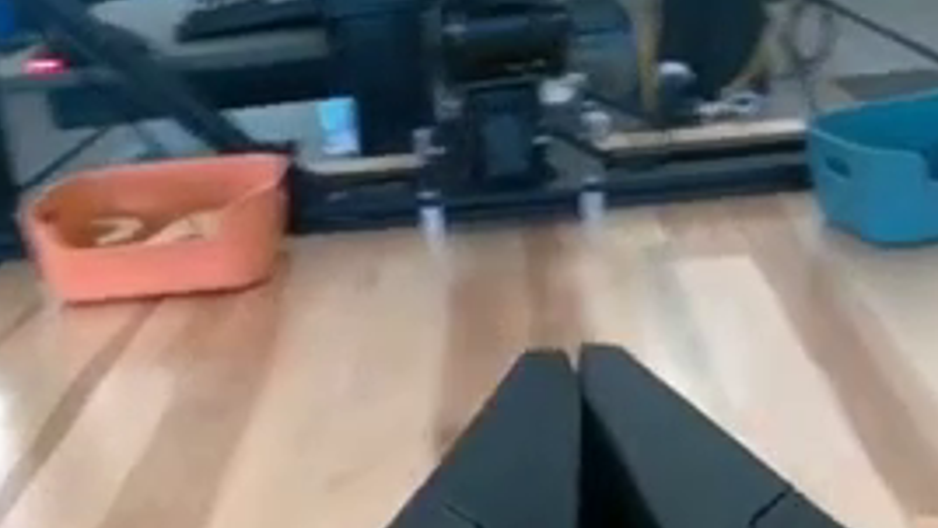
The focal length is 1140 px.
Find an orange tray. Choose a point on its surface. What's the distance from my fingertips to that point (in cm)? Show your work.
Where the fingertips would meet: at (569, 401), depth ≈ 10.9 cm
Orange tray: at (166, 229), depth ≈ 72.1 cm
Forward = object depth - fingertip depth = 72.1 - 10.9 = 61.2 cm
Right of the fingertips ≈ -19.6 cm
Down from the fingertips ≈ -0.5 cm
Distance = √(forward² + right² + down²) = √(61.2² + (-19.6)² + (-0.5)²) = 64.3 cm
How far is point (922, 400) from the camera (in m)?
0.49
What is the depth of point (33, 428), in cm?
54.9
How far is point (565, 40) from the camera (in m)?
0.74
